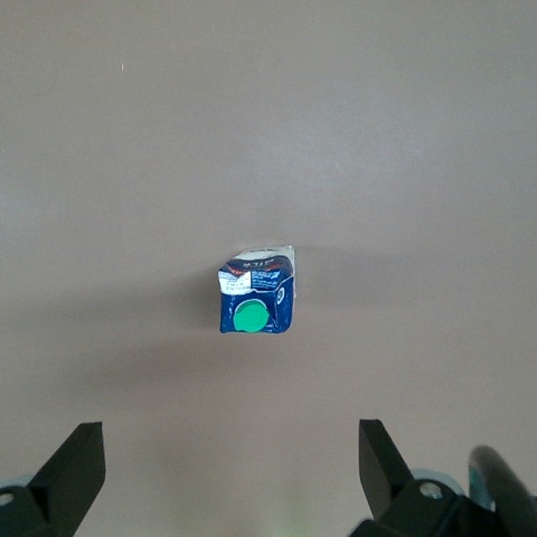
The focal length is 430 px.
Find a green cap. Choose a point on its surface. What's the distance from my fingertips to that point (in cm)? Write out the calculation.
Where the fingertips would meet: at (231, 427), depth ≈ 16.4 cm
Green cap: at (251, 316), depth ≈ 42.5 cm
Forward = object depth - fingertip depth = 42.5 - 16.4 = 26.1 cm
Right of the fingertips ≈ 0.2 cm
Down from the fingertips ≈ -1.5 cm
Straight-line distance = √(forward² + right² + down²) = √(26.1² + 0.2² + (-1.5)²) = 26.1 cm
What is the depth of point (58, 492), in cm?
11.7
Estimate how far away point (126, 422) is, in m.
0.66
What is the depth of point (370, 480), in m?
0.14
